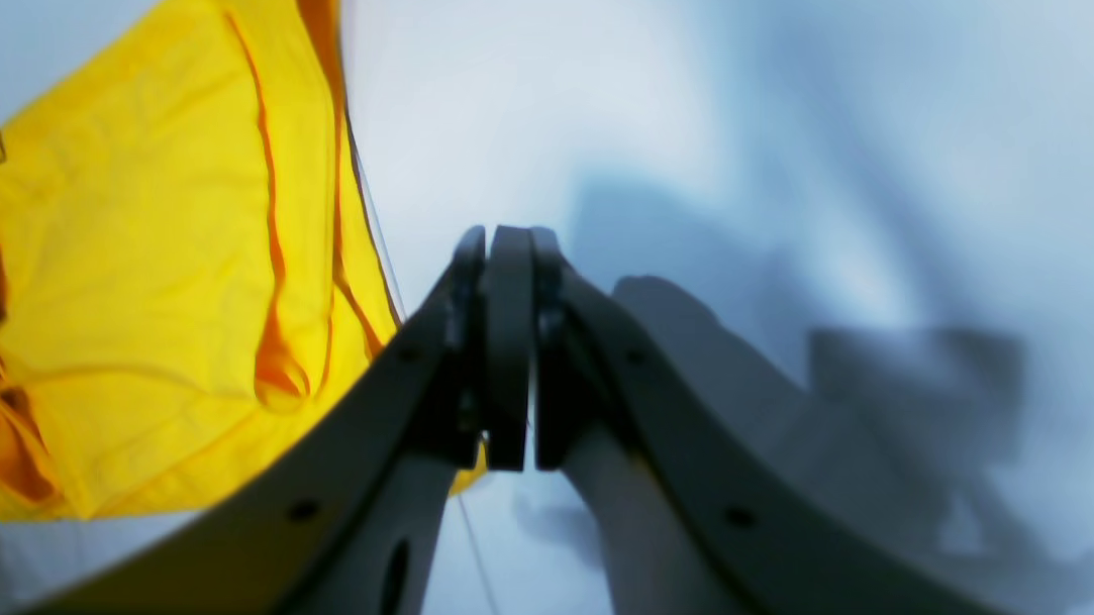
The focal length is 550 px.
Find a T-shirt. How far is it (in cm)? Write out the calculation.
Position in the image: (123, 286)
Edge pixels: (84, 66), (156, 512)
Span in the image = √((156 - 84)² + (512 - 66)²) = 452 px
True span ≈ 20.8 cm
Distance = focal length × true span / span in the image = 550 × 20.8 / 452 = 25.3 cm
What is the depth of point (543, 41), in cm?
16.7
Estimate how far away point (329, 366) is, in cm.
21.2
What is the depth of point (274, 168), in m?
0.209
